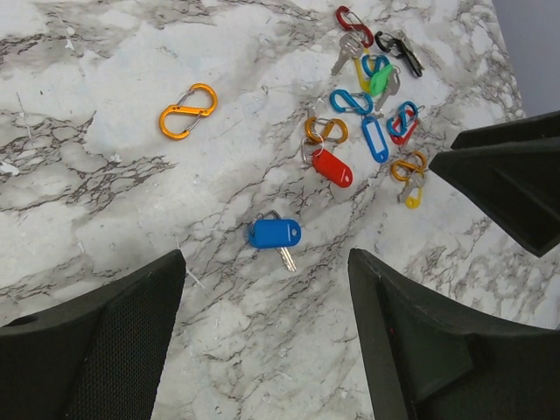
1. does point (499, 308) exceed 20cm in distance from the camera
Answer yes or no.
yes
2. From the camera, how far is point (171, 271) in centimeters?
It's roughly 12.8cm from the lens.
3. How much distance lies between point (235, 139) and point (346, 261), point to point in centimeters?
Straight line: 14.3cm.
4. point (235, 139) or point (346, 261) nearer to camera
Point (235, 139) is in front.
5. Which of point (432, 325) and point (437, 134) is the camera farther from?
I'd go with point (437, 134).
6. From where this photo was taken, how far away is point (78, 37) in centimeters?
Close to 21.6cm.
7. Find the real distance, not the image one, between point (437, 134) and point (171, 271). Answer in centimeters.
Roughly 37.2cm in a straight line.
